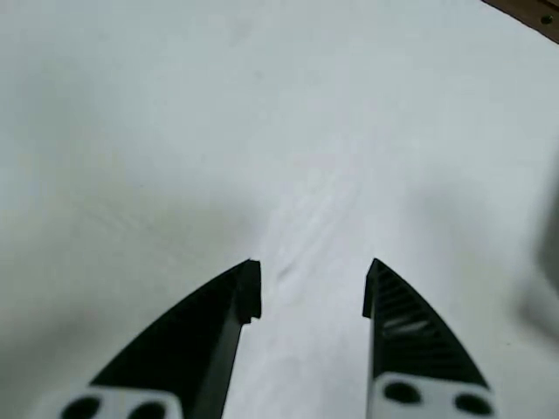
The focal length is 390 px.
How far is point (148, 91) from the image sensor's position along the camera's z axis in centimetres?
22.1

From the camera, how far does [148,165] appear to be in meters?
0.20

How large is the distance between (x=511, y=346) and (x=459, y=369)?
146 millimetres

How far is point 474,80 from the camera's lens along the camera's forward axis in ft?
0.91

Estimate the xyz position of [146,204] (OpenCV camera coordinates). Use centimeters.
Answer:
(-6.6, -0.2, 19.3)

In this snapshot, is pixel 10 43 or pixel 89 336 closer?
pixel 89 336

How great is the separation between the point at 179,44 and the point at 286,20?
0.07 m

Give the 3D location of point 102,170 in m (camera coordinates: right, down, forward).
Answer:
(-0.088, -0.019, 0.196)

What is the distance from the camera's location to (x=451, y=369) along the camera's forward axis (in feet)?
0.27

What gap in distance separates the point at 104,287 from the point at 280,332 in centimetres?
8.1

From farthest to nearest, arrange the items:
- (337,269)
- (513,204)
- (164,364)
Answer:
(513,204) > (337,269) > (164,364)

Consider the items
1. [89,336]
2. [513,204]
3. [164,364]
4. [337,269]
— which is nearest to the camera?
[164,364]

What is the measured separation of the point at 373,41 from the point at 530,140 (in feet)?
0.41

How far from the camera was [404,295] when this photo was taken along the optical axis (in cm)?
11.0

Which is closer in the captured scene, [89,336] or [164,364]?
[164,364]

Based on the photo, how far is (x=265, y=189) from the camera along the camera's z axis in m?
0.21

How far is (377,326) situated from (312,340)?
9.1 cm

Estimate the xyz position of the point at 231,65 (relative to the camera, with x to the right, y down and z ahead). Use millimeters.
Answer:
(-29, -87, 239)

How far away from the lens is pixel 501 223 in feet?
0.75

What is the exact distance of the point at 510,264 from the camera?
0.719ft

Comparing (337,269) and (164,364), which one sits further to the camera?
(337,269)

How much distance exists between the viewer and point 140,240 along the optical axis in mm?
185

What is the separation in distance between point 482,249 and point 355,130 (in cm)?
9.8
